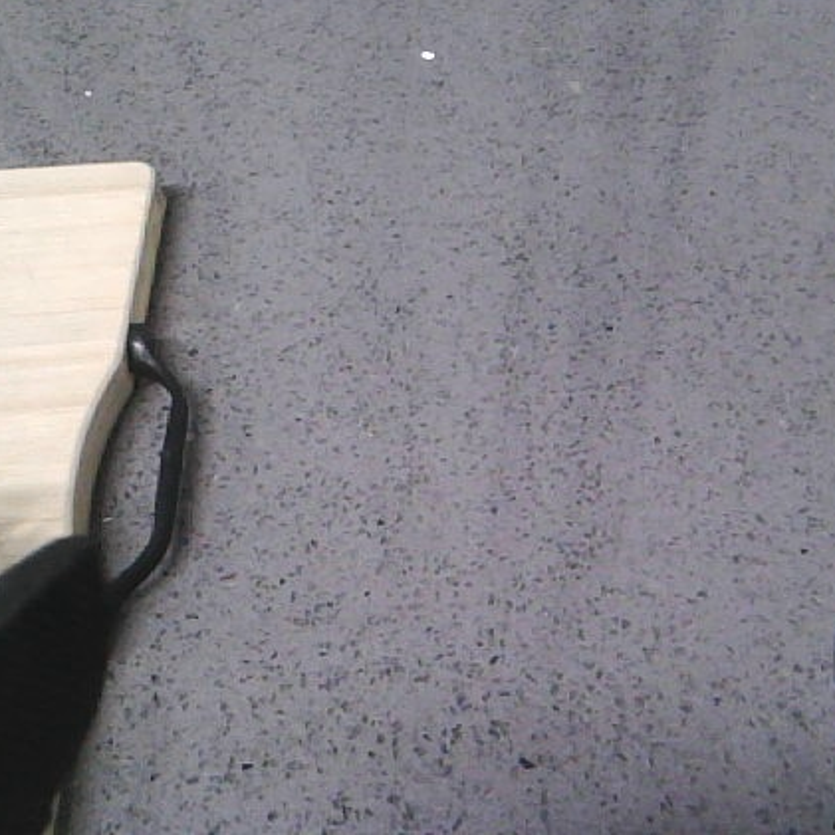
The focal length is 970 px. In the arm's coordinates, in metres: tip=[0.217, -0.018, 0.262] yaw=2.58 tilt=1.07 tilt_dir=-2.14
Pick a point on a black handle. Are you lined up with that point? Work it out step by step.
Black handle: at (147, 367)
Going straight down, the gripper lands: below the image
Gap right in the image ≈ -0.111 m
Gap up in the image ≈ 0.154 m
Image right, in the arm's axes = (cos(yaw), sin(yaw)) = (cos(2.58), sin(2.58)) = (-0.846, 0.533)
Image up, in the arm's axes = (-sin(yaw), cos(yaw)) = (-0.533, -0.846)
Move = gap right × image right + gap up × image up = -0.111 × (-0.846, 0.533) + 0.154 × (-0.533, -0.846) = (0.012, -0.189) m
New position = tip + move = (0.217, -0.018) + (0.012, -0.189) = (0.229, -0.207) m
Distance to move = √(0.012² + (-0.189)²) = 0.189 m
Lined up (within 0.02 m)? 0.189 ≥ 0.02, so no
